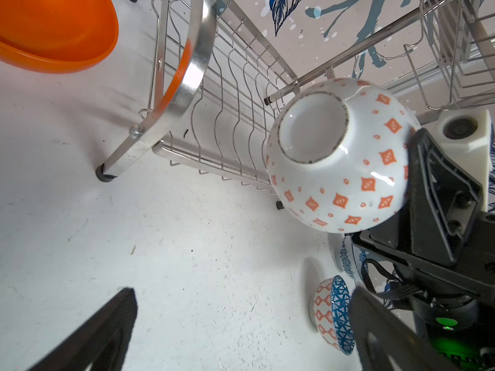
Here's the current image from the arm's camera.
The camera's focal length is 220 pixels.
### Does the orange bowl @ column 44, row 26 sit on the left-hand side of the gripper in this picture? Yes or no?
Yes

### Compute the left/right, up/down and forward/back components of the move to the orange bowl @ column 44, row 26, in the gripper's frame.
15.9 centimeters left, then 10.7 centimeters up, then 15.1 centimeters forward

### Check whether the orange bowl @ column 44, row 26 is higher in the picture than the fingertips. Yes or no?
Yes

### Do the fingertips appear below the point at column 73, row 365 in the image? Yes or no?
No

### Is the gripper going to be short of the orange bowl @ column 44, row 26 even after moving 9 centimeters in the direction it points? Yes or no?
Yes

